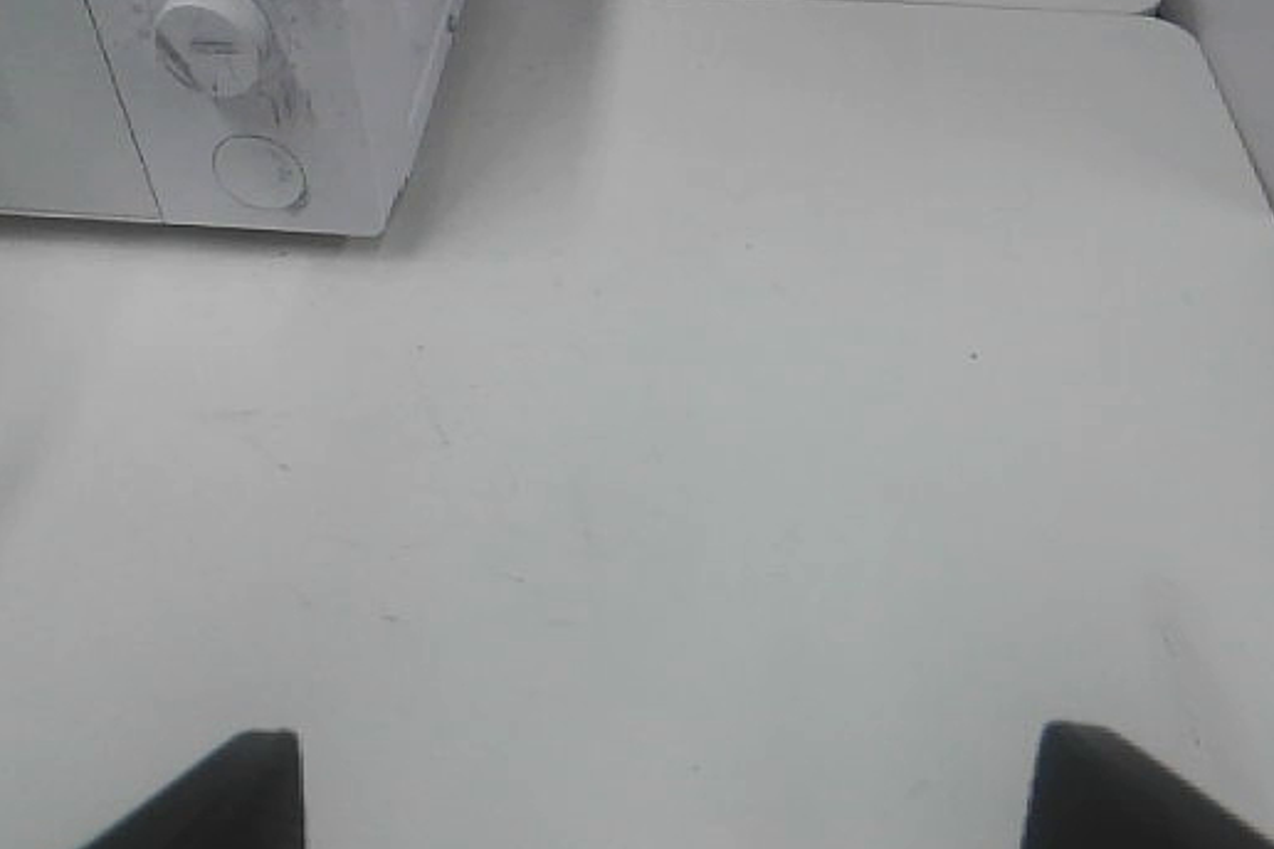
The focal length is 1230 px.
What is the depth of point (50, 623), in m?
0.414
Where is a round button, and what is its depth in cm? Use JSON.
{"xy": [258, 171], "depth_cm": 49.6}
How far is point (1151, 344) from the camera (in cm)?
52.2
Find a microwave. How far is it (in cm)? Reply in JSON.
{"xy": [181, 87], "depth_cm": 46.8}
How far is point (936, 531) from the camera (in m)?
0.452
